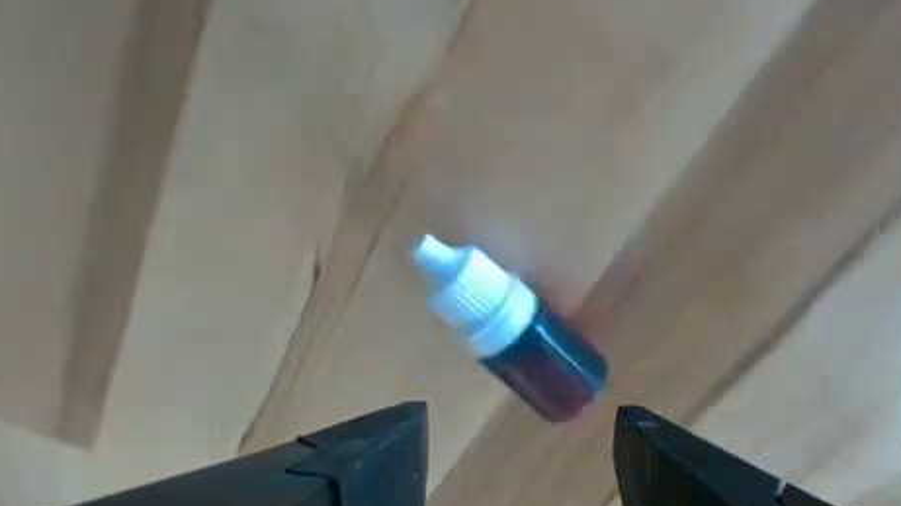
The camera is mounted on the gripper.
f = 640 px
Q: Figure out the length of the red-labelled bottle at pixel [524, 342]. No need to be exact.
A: 5cm
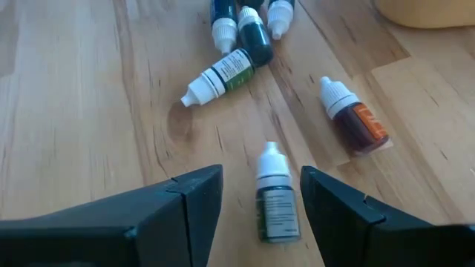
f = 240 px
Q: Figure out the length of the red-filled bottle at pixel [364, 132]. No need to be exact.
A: 5cm
